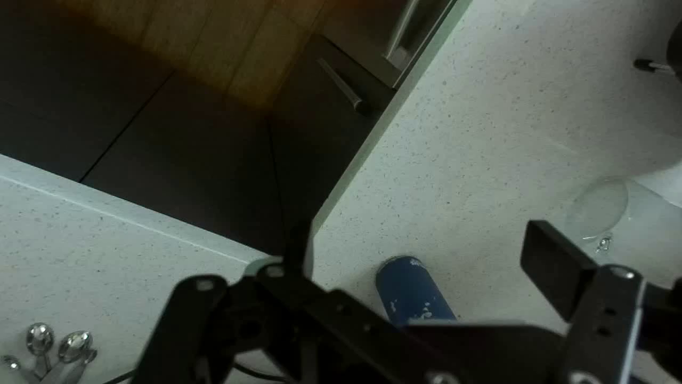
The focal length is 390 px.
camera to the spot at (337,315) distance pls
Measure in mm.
Roughly 91 mm.
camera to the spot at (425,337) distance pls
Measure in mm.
Roughly 93 mm.
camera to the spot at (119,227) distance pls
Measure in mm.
Roughly 372 mm.
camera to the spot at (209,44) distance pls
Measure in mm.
Roughly 1071 mm.
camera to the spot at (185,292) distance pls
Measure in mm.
Roughly 106 mm.
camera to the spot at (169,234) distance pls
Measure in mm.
Roughly 390 mm.
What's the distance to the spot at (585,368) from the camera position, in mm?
Roughly 73 mm.
